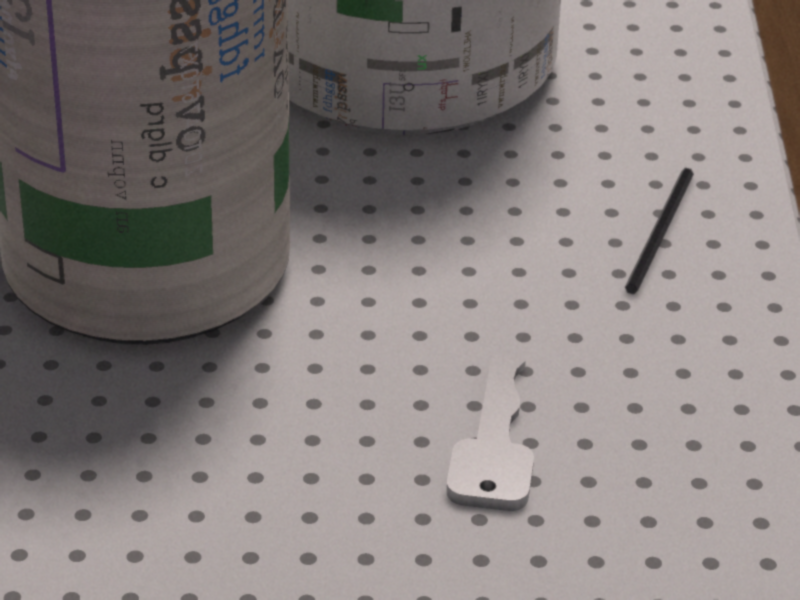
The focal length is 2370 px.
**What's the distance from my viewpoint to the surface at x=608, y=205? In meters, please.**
0.64

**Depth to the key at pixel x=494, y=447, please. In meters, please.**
0.56

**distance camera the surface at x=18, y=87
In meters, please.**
0.55

